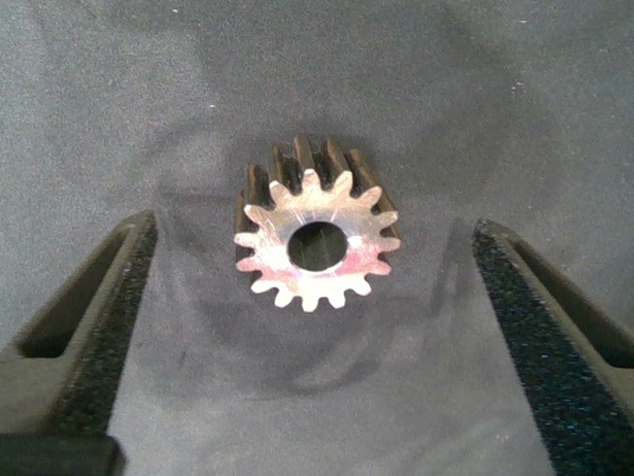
Prompt: From this vantage point, how far off is the smaller gear at pixel (317, 250)?
Options: 12cm | 6cm
Response: 12cm

Prompt: Calculate the distance from the smaller gear at pixel (317, 250) to pixel (244, 193).
Options: 2cm | 7cm | 13cm | 4cm
Response: 2cm

Prompt: Not the pixel distance, the real one: how far is pixel (353, 132) from pixel (196, 14)?
Options: 7cm | 5cm
Response: 5cm

Prompt: What depth does the camera see pixel (126, 186) at?
Options: 18cm | 12cm
Response: 12cm

Prompt: Along the viewing direction, how far away is pixel (275, 222)?
Options: 17cm | 26cm | 11cm
Response: 11cm

Prompt: Compared with pixel (60, 301), is pixel (353, 132) farther from the camera?
Options: Yes | No
Response: Yes

